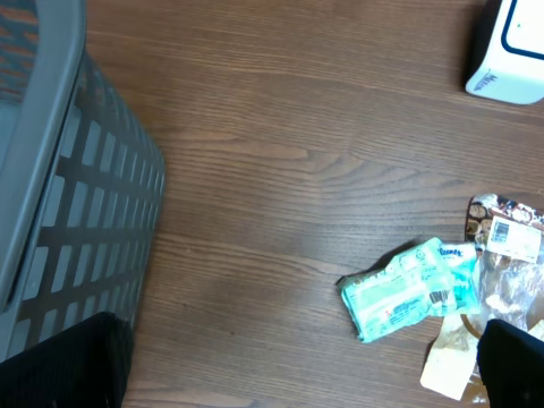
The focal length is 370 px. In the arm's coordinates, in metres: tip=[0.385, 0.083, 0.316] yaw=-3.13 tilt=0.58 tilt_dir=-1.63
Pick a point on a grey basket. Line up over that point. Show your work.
Grey basket: pixel (52, 162)
Spot straight below the gripper: (286, 268)
Gap right in the picture ~ -0.104 m
Gap up in the picture ~ 0.057 m
Picture right, in the arm's axes = (cos(yaw), sin(yaw)) = (cos(-3.13), sin(-3.13)) = (-1.000, -0.012)
Picture up, in the arm's axes = (-sin(yaw), cos(yaw)) = (0.012, -1.000)
Move = gap right * picture right + gap up * picture up = -0.104 * (-1.000, -0.012) + 0.057 * (0.012, -1.000) = (0.105, -0.056) m
New position = tip + move = (0.385, 0.083) + (0.105, -0.056) = (0.490, 0.027) m
Distance to move = sqrt(0.105**2 + (-0.056)**2) = 0.119 m
Lined up already (within 0.02 m)? 0.119 >= 0.02, so no
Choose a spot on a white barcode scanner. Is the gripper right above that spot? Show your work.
White barcode scanner: pixel (530, 28)
Spot straight below the gripper: (286, 268)
Gap right in the picture ~ 0.246 m
Gap up in the picture ~ 0.249 m
Picture right, in the arm's axes = (cos(yaw), sin(yaw)) = (cos(-3.13), sin(-3.13)) = (-1.000, -0.012)
Picture up, in the arm's axes = (-sin(yaw), cos(yaw)) = (0.012, -1.000)
Move = gap right * picture right + gap up * picture up = 0.246 * (-1.000, -0.012) + 0.249 * (0.012, -1.000) = (-0.243, -0.252) m
New position = tip + move = (0.385, 0.083) + (-0.243, -0.252) = (0.142, -0.169) m
Distance to move = sqrt((-0.243)**2 + (-0.252)**2) = 0.350 m
Lined up (within 0.02 m)? 0.350 >= 0.02, so no
